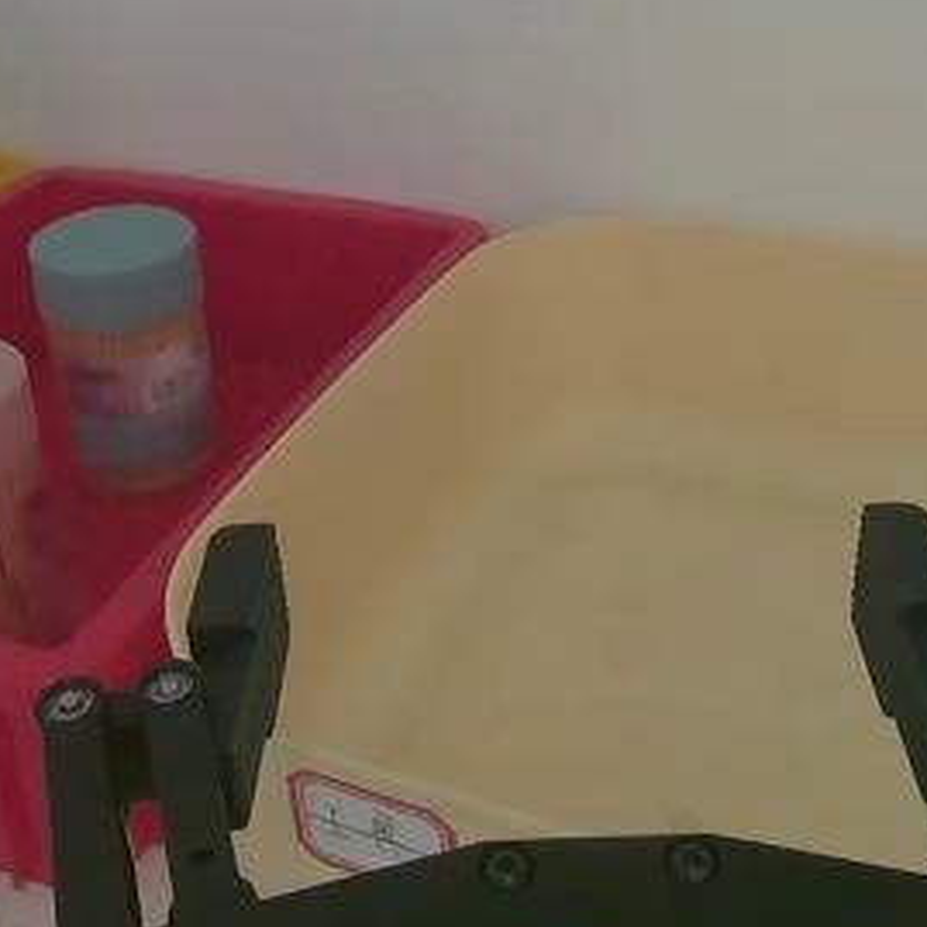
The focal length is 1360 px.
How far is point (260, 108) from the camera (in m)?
0.476
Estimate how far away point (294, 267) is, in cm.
46.9
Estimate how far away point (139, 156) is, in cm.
50.1
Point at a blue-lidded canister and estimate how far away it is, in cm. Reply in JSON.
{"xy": [115, 267], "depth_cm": 38.9}
